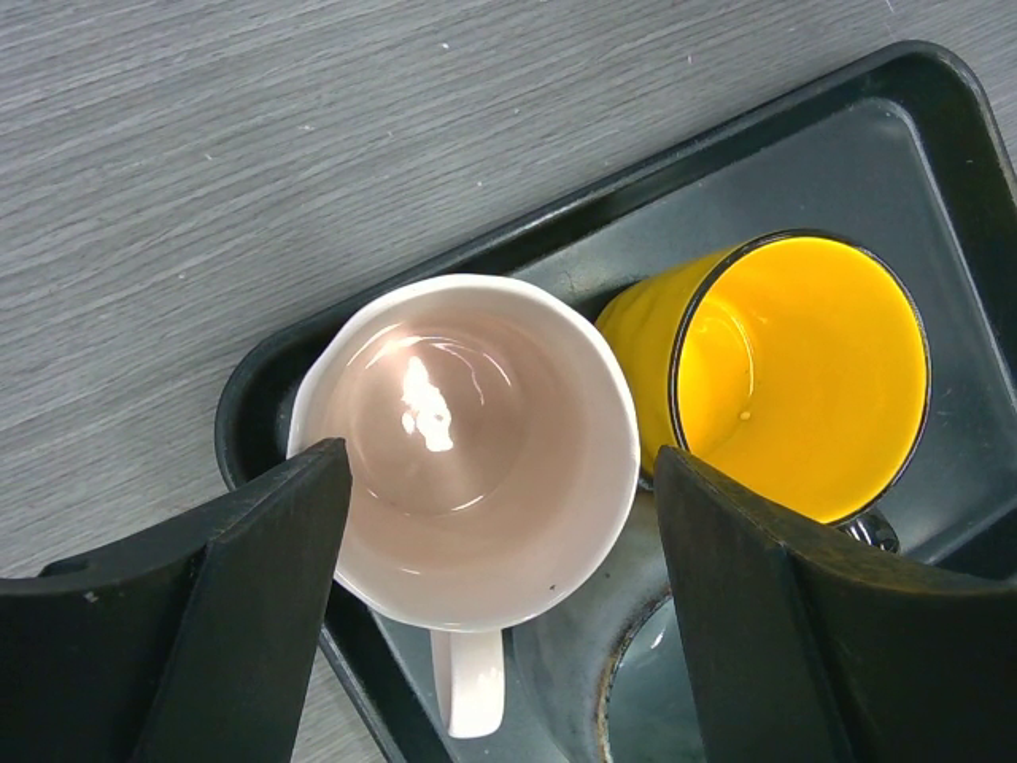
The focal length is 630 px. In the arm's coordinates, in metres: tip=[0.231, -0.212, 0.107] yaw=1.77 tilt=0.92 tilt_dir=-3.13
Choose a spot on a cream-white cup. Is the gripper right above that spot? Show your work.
Cream-white cup: at (479, 401)
Going straight down, the gripper lands at: (445, 433)
Offset right in the picture ~ 0.012 m
Offset up in the picture ~ 0.012 m
Picture right, in the arm's axes = (cos(yaw), sin(yaw)) = (cos(1.77), sin(1.77)) = (-0.198, 0.980)
Picture up, in the arm's axes = (-sin(yaw), cos(yaw)) = (-0.980, -0.198)
Move = offset right * picture right + offset up * picture up = 0.012 * (-0.198, 0.980) + 0.012 * (-0.980, -0.198) = (-0.014, 0.009) m
Target = tip + move = (0.231, -0.212) + (-0.014, 0.009) = (0.217, -0.203) m
Distance to move = sqrt((-0.014)**2 + 0.009**2) = 0.017 m
Lined up (within 0.02 m)? 0.017 < 0.02, so yes
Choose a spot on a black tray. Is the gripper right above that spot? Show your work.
Black tray: at (884, 154)
Going straight down, the gripper lands at: (445, 433)
Offset right in the picture ~ 0.199 m
Offset up in the picture ~ 0.126 m
Picture right, in the arm's axes = (cos(yaw), sin(yaw)) = (cos(1.77), sin(1.77)) = (-0.198, 0.980)
Picture up, in the arm's axes = (-sin(yaw), cos(yaw)) = (-0.980, -0.198)
Move = offset right * picture right + offset up * picture up = 0.199 * (-0.198, 0.980) + 0.126 * (-0.980, -0.198) = (-0.163, 0.170) m
Target = tip + move = (0.231, -0.212) + (-0.163, 0.170) = (0.068, -0.042) m
Distance to move = sqrt((-0.163)**2 + 0.170**2) = 0.236 m
Lined up (within 0.02 m)? 0.236 >= 0.02, so no
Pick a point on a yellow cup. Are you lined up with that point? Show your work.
Yellow cup: at (771, 353)
Going straight down, the gripper lands at: (445, 433)
Offset right in the picture ~ 0.128 m
Offset up in the picture ~ 0.032 m
Picture right, in the arm's axes = (cos(yaw), sin(yaw)) = (cos(1.77), sin(1.77)) = (-0.198, 0.980)
Picture up, in the arm's axes = (-sin(yaw), cos(yaw)) = (-0.980, -0.198)
Move = offset right * picture right + offset up * picture up = 0.128 * (-0.198, 0.980) + 0.032 * (-0.980, -0.198) = (-0.057, 0.119) m
Target = tip + move = (0.231, -0.212) + (-0.057, 0.119) = (0.174, -0.093) m
Distance to move = sqrt((-0.057)**2 + 0.119**2) = 0.132 m
Lined up (within 0.02 m)? 0.132 >= 0.02, so no
